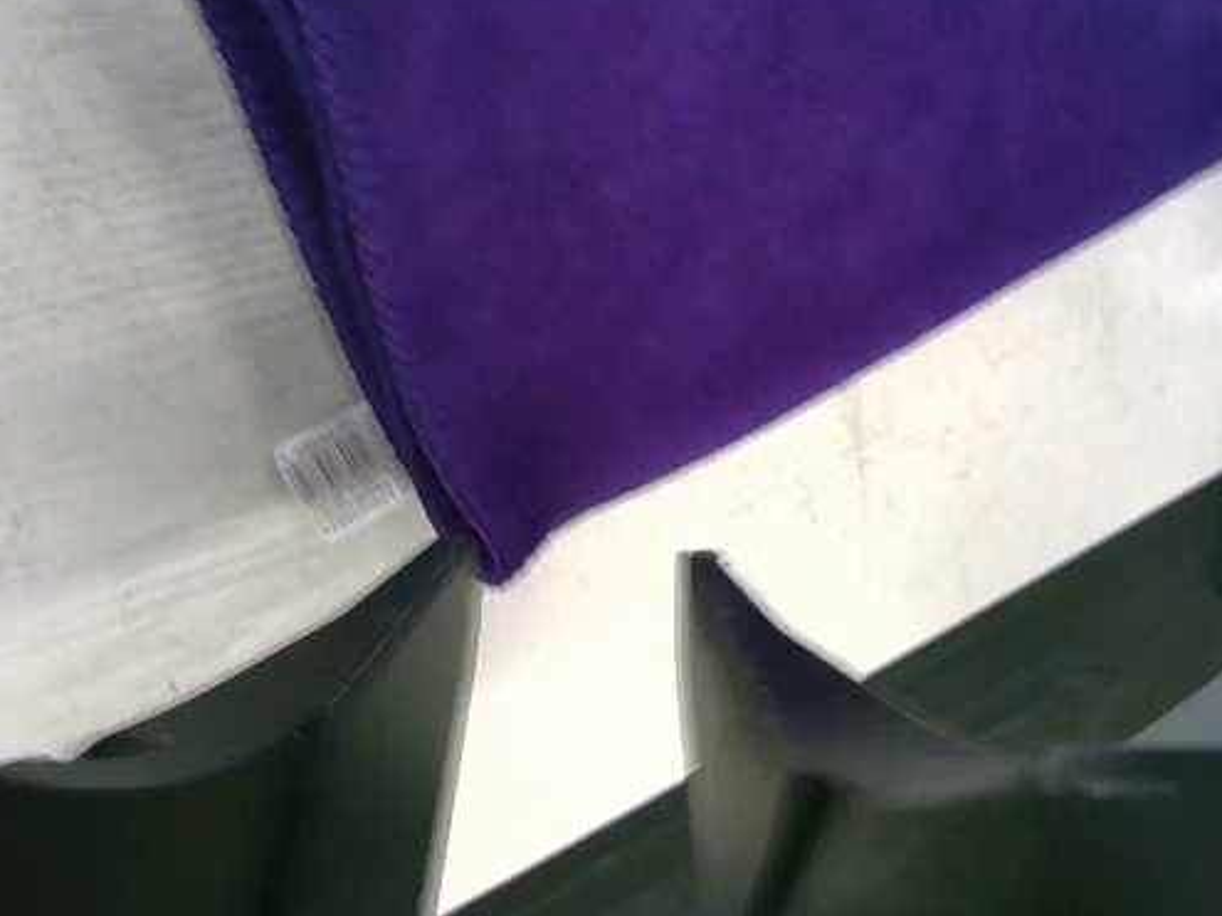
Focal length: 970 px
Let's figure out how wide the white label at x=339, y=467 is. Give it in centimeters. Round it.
2 centimeters

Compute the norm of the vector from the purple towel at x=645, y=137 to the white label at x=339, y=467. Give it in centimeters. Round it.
9 centimeters

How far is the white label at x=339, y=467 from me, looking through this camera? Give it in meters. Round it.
0.19 meters

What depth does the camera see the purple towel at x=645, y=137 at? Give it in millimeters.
184 millimeters

